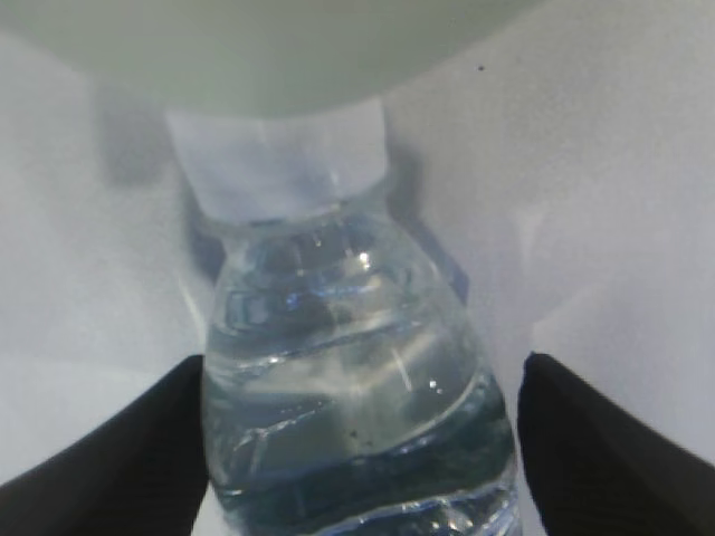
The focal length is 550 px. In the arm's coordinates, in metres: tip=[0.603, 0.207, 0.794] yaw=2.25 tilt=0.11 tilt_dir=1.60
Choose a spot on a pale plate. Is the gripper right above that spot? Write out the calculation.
Pale plate: pixel (278, 46)
Where the gripper would land: (361, 343)
Gap right in the picture ≈ -0.017 m
Gap up in the picture ≈ 0.070 m
Picture right, in the arm's axes = (cos(yaw), sin(yaw)) = (cos(2.25), sin(2.25)) = (-0.628, 0.778)
Picture up, in the arm's axes = (-sin(yaw), cos(yaw)) = (-0.778, -0.628)
Move = gap right × picture right + gap up × picture up = -0.017 × (-0.628, 0.778) + 0.070 × (-0.778, -0.628) = (-0.044, -0.057) m
Target = tip + move = (0.603, 0.207) + (-0.044, -0.057) = (0.559, 0.150) m
Distance to move = √((-0.044)² + (-0.057)²) = 0.072 m
Lined up (within 0.02 m)? 0.072 ≥ 0.02, so no
